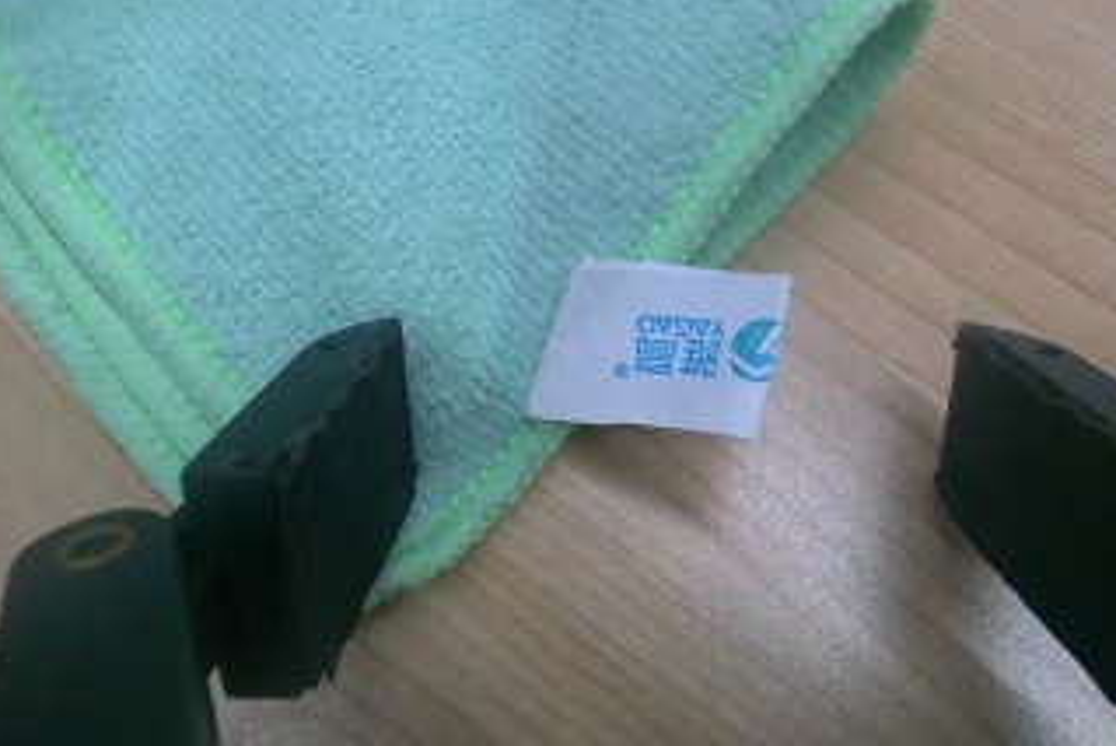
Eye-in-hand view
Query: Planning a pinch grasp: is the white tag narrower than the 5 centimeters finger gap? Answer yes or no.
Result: Yes
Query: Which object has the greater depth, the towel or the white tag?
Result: The towel
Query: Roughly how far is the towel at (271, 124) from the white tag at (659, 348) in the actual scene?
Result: 6.7 centimeters
